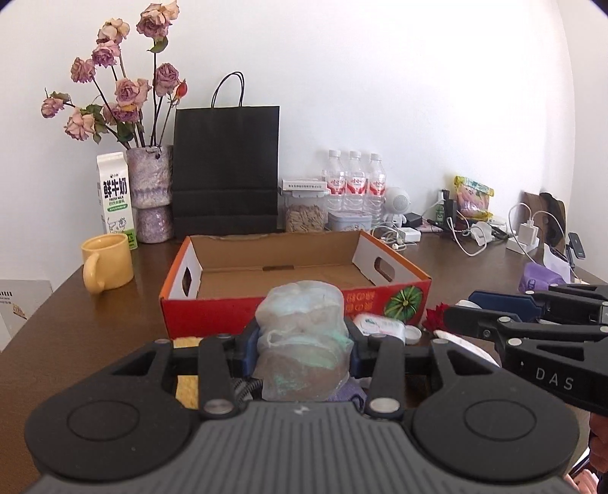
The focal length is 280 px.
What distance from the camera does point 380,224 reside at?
825 mm

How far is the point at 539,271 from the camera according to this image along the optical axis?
1.273 ft

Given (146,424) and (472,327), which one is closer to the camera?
(146,424)

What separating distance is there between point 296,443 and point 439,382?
0.047 metres

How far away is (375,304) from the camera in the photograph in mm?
330

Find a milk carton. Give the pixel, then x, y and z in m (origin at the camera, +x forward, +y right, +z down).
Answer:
(116, 198), at (0.536, -0.424, -0.127)

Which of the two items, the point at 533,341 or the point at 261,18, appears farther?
the point at 261,18

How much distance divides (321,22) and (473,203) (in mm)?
785

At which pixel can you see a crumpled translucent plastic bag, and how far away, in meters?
(304, 338), 0.110 meters

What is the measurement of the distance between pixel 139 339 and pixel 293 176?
0.596 meters

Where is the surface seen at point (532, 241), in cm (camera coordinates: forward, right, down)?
(66.7, 71.7, -3.7)

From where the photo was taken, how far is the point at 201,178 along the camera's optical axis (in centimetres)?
62.2

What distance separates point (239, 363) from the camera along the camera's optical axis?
97 millimetres

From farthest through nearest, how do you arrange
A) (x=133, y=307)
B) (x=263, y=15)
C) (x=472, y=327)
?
1. (x=263, y=15)
2. (x=133, y=307)
3. (x=472, y=327)

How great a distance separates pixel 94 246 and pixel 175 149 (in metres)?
0.292

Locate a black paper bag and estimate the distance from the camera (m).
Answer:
[226, 171], 0.628 m

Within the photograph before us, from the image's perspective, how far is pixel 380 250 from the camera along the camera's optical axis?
47.4cm

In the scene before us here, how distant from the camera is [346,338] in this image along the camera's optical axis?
0.115m

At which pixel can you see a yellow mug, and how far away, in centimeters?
(108, 262), 39.7 centimeters

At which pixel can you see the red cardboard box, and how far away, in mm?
[213, 315], 284 mm

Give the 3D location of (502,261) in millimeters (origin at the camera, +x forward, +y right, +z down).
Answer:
(625, 538, 21)

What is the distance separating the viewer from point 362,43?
662mm
